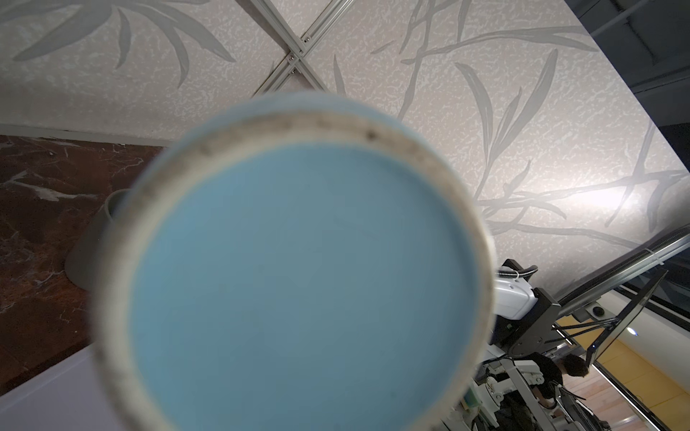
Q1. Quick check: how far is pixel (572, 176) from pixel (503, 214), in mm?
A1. Around 192 mm.

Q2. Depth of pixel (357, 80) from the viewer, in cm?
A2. Around 72.8 cm.

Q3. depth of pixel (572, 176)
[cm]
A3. Around 66.4 cm.

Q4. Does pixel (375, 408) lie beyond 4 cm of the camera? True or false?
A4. True.

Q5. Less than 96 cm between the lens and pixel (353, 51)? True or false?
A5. True.

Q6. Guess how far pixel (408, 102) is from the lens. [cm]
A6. Around 71.3 cm.

